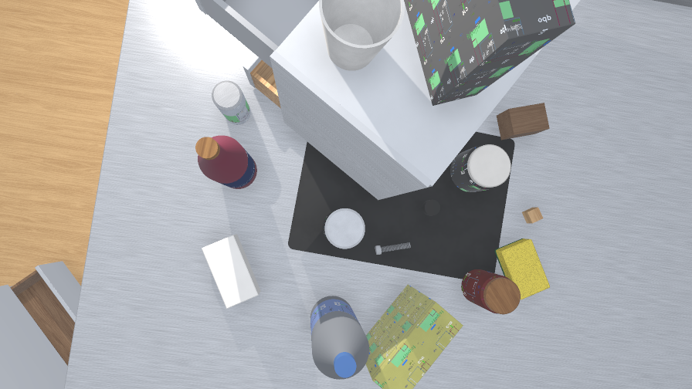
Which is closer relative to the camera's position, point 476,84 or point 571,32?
point 476,84

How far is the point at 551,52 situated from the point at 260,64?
63.2cm

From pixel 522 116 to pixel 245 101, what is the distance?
0.55 meters

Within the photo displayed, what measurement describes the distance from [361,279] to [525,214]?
371 millimetres

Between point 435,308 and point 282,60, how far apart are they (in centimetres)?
45.2

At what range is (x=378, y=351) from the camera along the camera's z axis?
0.81 metres

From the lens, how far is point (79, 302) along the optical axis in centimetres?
89.3

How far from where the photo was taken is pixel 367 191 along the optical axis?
954 millimetres

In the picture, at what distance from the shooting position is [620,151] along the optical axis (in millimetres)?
1009

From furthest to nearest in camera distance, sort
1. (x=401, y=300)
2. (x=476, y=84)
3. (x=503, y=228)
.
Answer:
(x=503, y=228) > (x=401, y=300) > (x=476, y=84)

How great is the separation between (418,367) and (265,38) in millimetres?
546

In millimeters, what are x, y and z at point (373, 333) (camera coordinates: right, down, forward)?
(54, 273, 904)

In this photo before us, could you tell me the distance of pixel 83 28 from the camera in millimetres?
1653

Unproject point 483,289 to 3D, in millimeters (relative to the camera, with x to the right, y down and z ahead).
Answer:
(252, 174, 849)

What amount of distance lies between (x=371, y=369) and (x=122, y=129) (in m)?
0.66

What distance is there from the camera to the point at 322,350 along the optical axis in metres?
0.68

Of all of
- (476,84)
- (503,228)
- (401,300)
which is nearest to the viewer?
(476,84)

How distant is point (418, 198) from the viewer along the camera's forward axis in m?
0.96

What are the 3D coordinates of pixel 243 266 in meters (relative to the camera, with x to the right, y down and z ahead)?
(-0.194, 0.137, 0.873)

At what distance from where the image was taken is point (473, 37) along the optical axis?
1.371ft

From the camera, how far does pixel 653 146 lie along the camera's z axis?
101.7 centimetres

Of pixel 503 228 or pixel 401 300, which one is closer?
pixel 401 300
